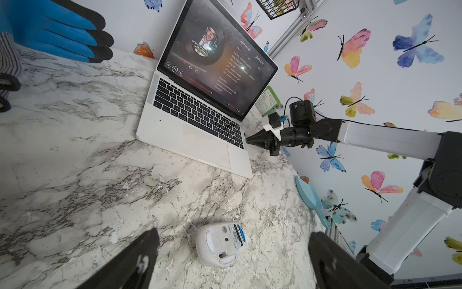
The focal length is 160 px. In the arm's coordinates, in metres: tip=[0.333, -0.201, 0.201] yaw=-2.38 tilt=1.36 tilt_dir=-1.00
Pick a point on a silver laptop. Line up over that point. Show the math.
Silver laptop: at (214, 73)
Going straight down, the gripper lands at: (131, 286)
Gap right in the picture: about 0.003 m
Gap up in the picture: about 0.429 m
Picture right, in the arm's axes = (cos(yaw), sin(yaw)) = (cos(-2.38), sin(-2.38)) = (-0.724, -0.690)
Picture up, in the arm's axes = (-sin(yaw), cos(yaw)) = (0.690, -0.724)
Move = gap right * picture right + gap up * picture up = 0.003 * (-0.724, -0.690) + 0.429 * (0.690, -0.724) = (0.294, -0.313) m
New position = tip + move = (0.333, -0.201) + (0.294, -0.313) = (0.627, -0.514) m
Length of the move = sqrt(0.294^2 + (-0.313)^2) = 0.429 m
Lined up before the move (within 0.02 m)? 0.429 >= 0.02, so no
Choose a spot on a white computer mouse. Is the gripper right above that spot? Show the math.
White computer mouse: at (222, 239)
Going straight down, the gripper lands at: (131, 286)
Gap right in the picture: about 0.108 m
Gap up in the picture: about 0.066 m
Picture right, in the arm's axes = (cos(yaw), sin(yaw)) = (cos(-2.38), sin(-2.38)) = (-0.724, -0.690)
Picture up, in the arm's axes = (-sin(yaw), cos(yaw)) = (0.690, -0.724)
Move = gap right * picture right + gap up * picture up = 0.108 * (-0.724, -0.690) + 0.066 * (0.690, -0.724) = (-0.033, -0.122) m
New position = tip + move = (0.333, -0.201) + (-0.033, -0.122) = (0.300, -0.323) m
Length of the move = sqrt((-0.033)^2 + (-0.122)^2) = 0.126 m
Lined up (within 0.02 m)? 0.126 >= 0.02, so no
